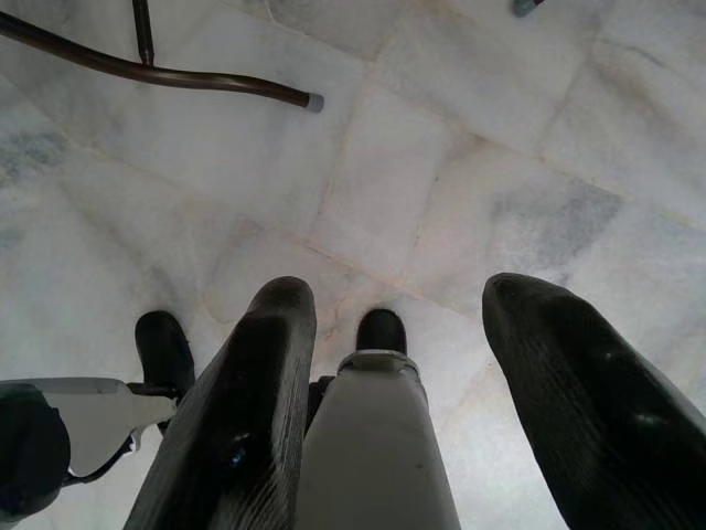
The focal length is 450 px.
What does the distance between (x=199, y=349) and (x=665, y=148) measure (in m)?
0.744

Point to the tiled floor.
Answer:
(463, 166)

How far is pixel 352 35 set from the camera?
2.196 feet

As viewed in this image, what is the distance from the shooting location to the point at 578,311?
75 millimetres

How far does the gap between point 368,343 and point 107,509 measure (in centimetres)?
47.0

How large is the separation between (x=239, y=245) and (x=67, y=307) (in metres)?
0.286

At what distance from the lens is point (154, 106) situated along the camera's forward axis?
0.686 meters

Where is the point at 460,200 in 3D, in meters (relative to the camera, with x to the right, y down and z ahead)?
(0.156, -0.089, 0.650)

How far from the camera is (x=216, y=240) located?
67.1cm

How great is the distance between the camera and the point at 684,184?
2.087 ft

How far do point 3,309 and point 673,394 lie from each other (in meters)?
0.861

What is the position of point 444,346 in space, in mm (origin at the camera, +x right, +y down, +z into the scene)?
(131, 122, 643)

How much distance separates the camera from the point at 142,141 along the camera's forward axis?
68.5cm

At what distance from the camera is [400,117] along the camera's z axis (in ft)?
2.163

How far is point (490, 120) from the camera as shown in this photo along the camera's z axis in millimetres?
652
